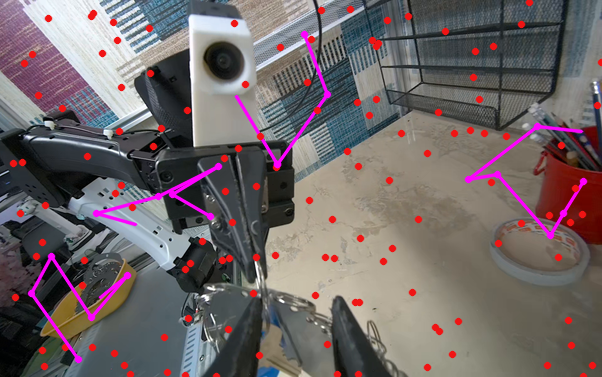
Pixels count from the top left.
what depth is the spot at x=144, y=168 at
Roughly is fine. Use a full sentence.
The distance from the camera to the spot at x=144, y=168 comes out to 25 cm.
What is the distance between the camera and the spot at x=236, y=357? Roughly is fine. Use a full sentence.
The picture puts the spot at x=236, y=357 at a depth of 6 cm.
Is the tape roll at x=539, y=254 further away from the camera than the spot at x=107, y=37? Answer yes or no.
No
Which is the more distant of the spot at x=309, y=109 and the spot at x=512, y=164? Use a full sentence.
Of the spot at x=309, y=109 and the spot at x=512, y=164, the one with the larger depth is the spot at x=309, y=109.
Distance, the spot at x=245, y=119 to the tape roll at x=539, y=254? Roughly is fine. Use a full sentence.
The direct distance between the spot at x=245, y=119 and the tape roll at x=539, y=254 works out to 43 cm.
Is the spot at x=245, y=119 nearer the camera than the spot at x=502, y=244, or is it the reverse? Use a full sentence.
The nearer to the camera, of the spot at x=245, y=119 and the spot at x=502, y=244, is the spot at x=245, y=119.
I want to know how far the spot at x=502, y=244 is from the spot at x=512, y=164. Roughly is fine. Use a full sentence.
The spot at x=502, y=244 and the spot at x=512, y=164 sit about 19 cm from each other.
